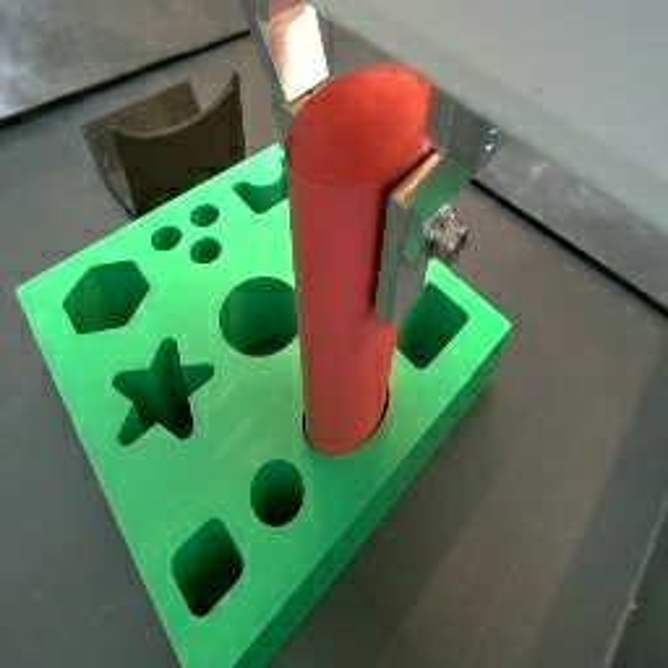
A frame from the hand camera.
real distance the point at (246,494) to the point at (322,606) (centimeters):
6.8
the point at (311,533) to the point at (489,624) straight line (centimeters):
11.0
viewer distance to the point at (311,533) (centimeters):
19.1
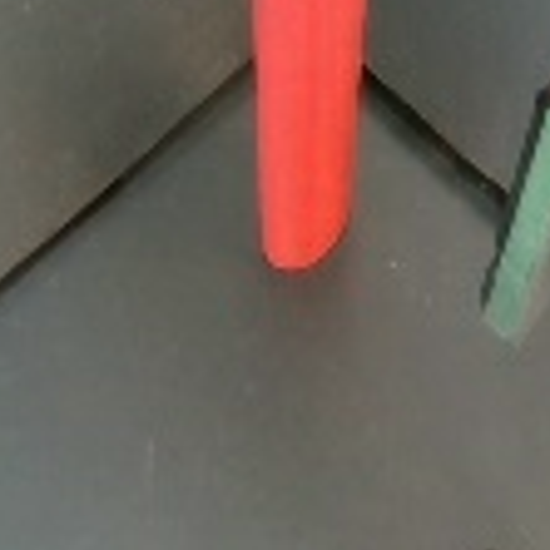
real distance the point at (66,126) to the point at (507,37) (centimeters):
20.1
the point at (408,121) to the point at (121,126) straight line (centimeters):
14.0
viewer distance to the point at (66,126) (centimeters):
34.7
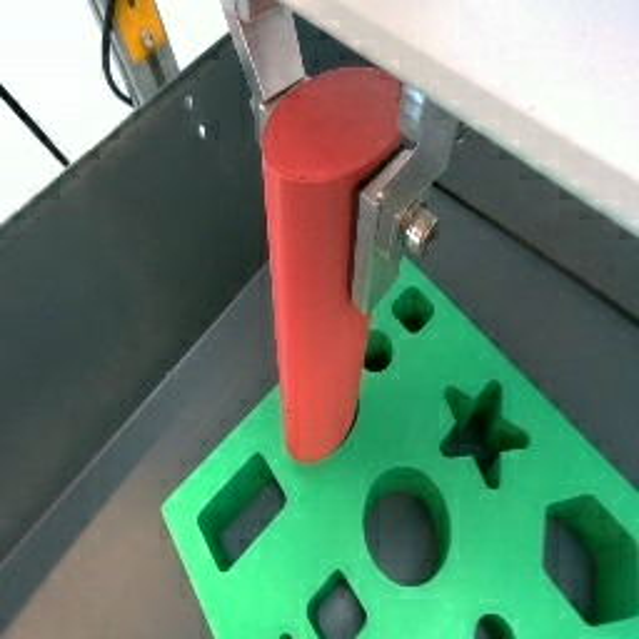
real distance the point at (325,358) to the point at (36,545) (centimeters):
29.6
the point at (580,550) to the point at (632,458) straight line (centimeters):
7.1
viewer distance to the point at (48,557) (centimeters):
30.3
